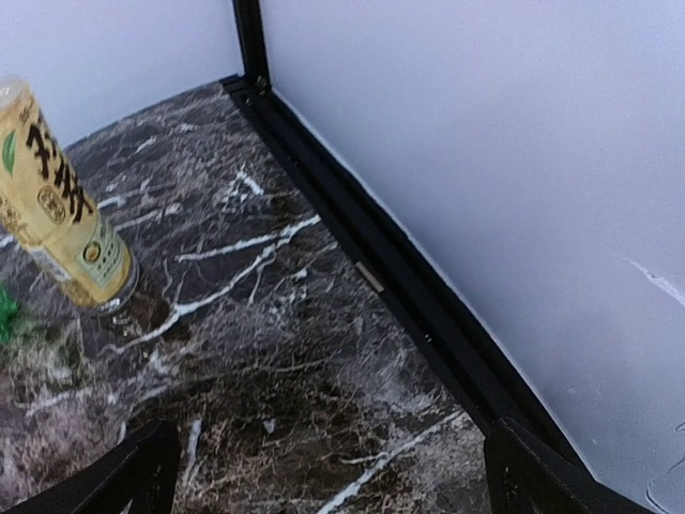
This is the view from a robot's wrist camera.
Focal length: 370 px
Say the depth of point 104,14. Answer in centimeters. 32.1 cm
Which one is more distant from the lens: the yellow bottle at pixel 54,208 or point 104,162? Point 104,162
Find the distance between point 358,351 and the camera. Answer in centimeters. 22.5 cm
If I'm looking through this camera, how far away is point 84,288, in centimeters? 20.9 cm
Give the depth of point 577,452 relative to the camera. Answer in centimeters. 20.9 cm
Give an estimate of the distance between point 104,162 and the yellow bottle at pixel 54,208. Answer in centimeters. 22.2 cm
